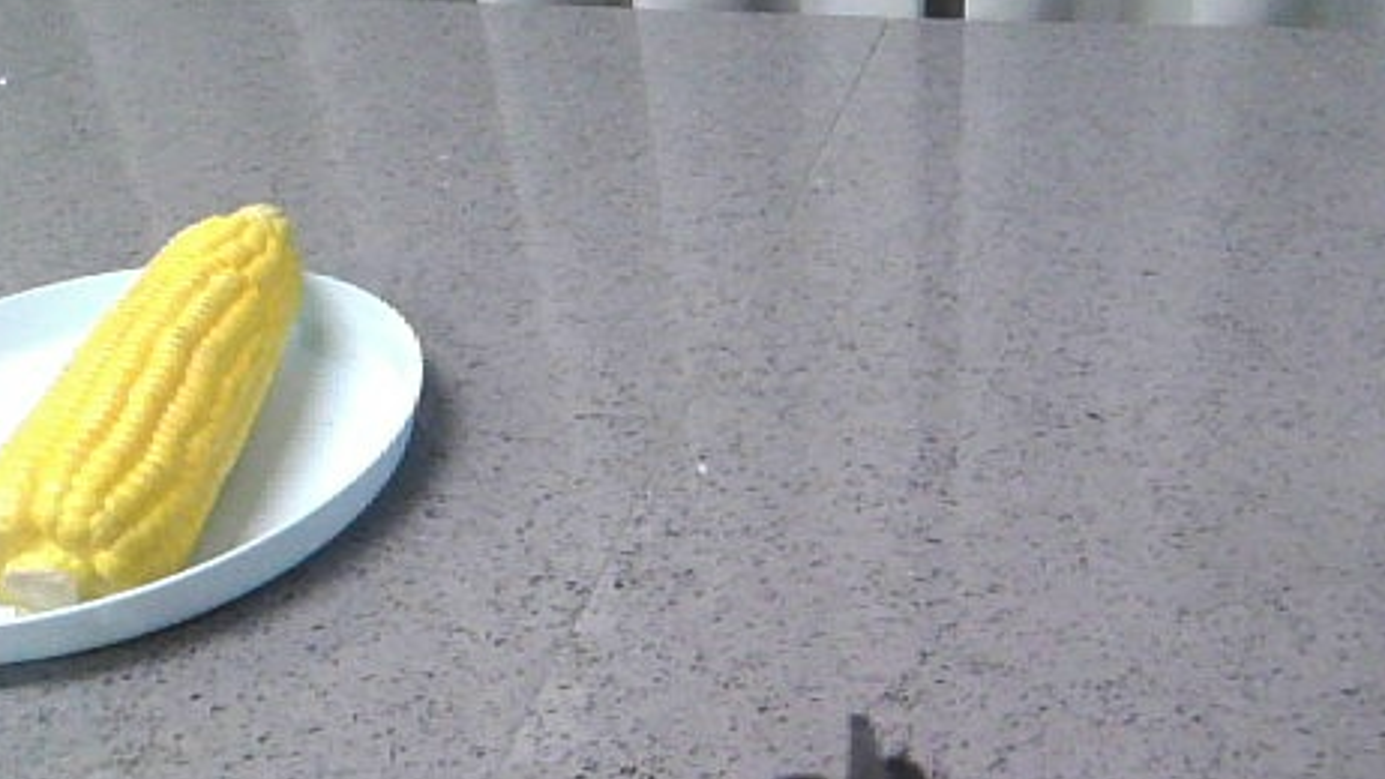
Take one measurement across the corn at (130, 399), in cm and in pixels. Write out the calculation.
Real size ≈ 5.3 cm
Edges: (75, 357), (227, 474)
Size in pixels = √((227 - 75)² + (474 - 357)²) = 192 px
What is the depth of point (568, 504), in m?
0.412
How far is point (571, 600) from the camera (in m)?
0.378
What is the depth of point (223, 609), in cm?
38.0
